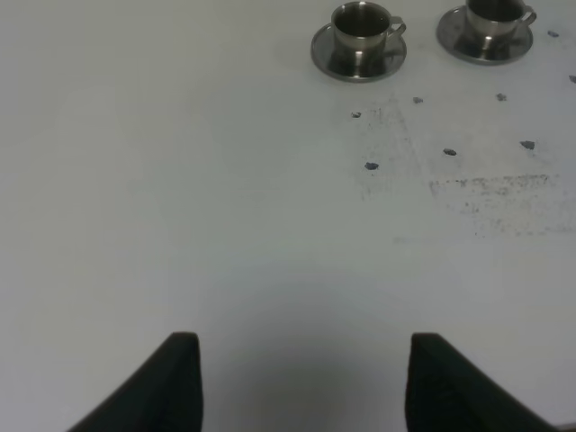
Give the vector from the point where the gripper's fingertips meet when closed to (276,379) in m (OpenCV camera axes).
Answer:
(-0.014, 0.074, 0.232)

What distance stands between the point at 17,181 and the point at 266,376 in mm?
272

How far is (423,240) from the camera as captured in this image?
42.0cm

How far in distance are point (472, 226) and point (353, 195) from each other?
0.315 feet

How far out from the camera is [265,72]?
21.34 inches

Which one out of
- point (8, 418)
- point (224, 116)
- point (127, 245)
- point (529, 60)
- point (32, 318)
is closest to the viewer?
point (8, 418)

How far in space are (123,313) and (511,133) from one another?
0.358 meters

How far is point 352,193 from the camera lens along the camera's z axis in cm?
44.9

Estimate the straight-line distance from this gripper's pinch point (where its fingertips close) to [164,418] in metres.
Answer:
0.040

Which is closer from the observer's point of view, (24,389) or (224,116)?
(24,389)

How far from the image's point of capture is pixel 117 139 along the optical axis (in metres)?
0.488

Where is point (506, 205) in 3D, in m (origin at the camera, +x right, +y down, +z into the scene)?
(0.170, -0.011, 0.439)

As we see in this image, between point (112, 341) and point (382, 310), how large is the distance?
0.613 feet

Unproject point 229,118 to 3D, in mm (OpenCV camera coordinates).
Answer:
(-58, -93, 503)

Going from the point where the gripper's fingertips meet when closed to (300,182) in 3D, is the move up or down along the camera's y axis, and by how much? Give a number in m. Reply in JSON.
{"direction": "up", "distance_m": 0.061}

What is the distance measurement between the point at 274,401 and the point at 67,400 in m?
0.131

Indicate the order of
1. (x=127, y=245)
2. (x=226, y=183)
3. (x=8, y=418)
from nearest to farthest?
(x=8, y=418) < (x=127, y=245) < (x=226, y=183)

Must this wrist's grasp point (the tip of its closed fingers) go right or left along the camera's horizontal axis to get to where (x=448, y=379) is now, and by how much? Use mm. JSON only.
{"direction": "right", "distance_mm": 24}

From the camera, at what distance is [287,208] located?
44.0 cm

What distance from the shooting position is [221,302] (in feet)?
1.279

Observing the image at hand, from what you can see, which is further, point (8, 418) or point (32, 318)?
point (32, 318)

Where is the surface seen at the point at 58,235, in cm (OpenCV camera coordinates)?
(-18.2, 1.2, 42.7)

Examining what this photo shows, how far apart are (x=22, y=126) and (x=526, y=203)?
44.2 centimetres

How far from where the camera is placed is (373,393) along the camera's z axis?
1.147 feet

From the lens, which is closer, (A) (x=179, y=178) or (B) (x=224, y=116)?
(A) (x=179, y=178)

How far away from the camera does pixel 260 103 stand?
51.6cm

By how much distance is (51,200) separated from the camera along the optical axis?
1.470ft
